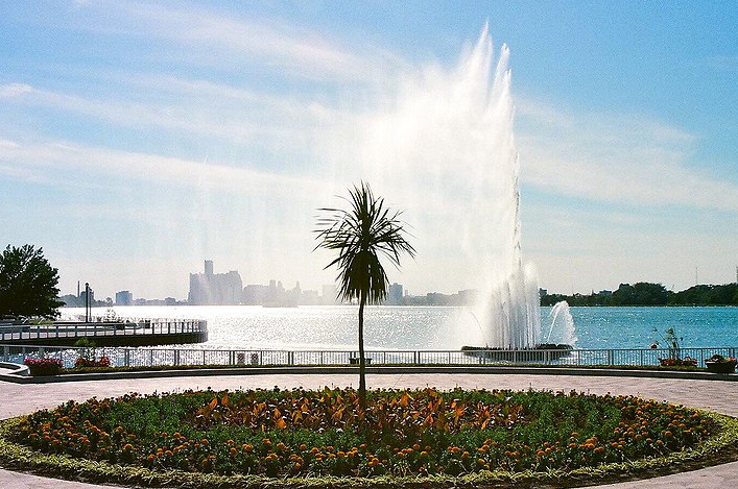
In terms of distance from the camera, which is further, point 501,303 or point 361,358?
point 501,303

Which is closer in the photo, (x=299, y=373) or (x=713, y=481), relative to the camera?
(x=713, y=481)

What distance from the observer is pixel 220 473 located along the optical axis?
39.2ft

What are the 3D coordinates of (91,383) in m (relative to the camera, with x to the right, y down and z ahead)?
(-10.36, 5.19, 28.44)

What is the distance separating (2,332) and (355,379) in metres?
35.0

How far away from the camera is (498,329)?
187 ft

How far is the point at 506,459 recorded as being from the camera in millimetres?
12406

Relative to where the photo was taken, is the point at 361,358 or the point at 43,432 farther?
the point at 361,358

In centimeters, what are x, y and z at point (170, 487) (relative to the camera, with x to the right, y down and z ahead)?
(-298, 366, 1144)

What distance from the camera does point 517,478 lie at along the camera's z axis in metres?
11.7

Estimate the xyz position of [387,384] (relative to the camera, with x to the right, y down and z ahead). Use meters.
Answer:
(0.67, 4.98, 27.00)

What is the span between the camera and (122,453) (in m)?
12.8

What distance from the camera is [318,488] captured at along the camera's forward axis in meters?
11.2

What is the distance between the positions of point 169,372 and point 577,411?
19.2 meters

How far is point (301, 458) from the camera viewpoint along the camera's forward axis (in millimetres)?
12053

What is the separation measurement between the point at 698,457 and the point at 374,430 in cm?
594

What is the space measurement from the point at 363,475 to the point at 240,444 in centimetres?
240

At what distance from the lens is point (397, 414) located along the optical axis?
16552 mm

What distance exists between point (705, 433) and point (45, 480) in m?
12.3

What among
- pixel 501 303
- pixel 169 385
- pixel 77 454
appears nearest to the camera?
pixel 77 454

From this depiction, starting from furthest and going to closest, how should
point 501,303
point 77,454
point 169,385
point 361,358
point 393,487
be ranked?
point 501,303 > point 169,385 > point 361,358 > point 77,454 > point 393,487

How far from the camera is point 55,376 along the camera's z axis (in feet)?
95.6

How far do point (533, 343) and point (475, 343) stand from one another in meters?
12.7
